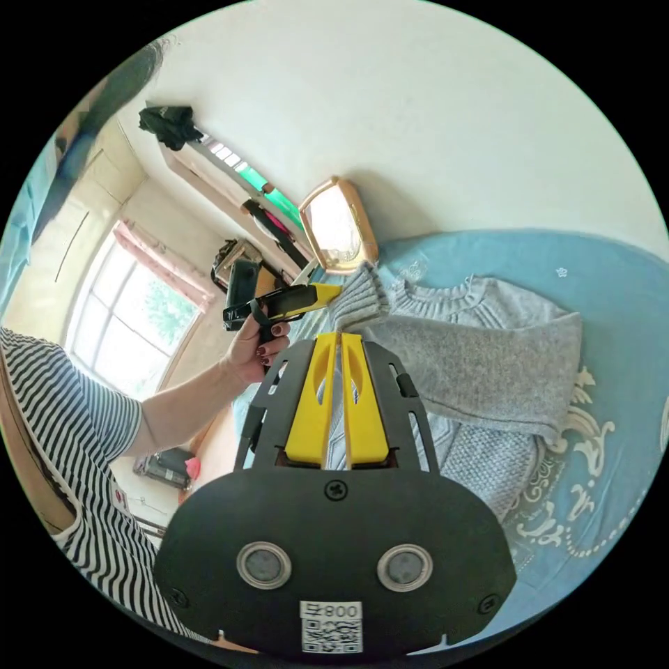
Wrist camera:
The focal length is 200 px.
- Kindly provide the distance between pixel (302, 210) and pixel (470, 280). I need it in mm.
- 911 mm
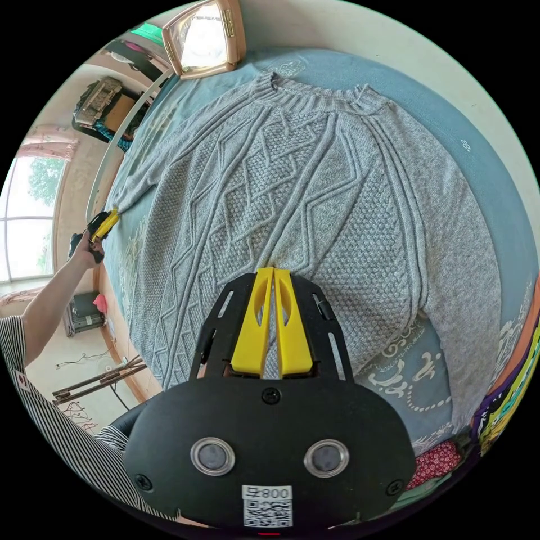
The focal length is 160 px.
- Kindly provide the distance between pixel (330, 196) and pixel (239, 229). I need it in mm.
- 146 mm
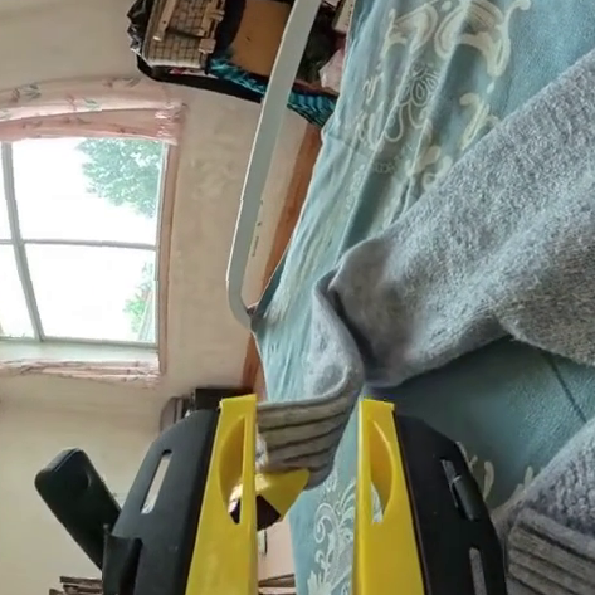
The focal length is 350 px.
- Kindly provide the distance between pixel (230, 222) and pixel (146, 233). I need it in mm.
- 980 mm
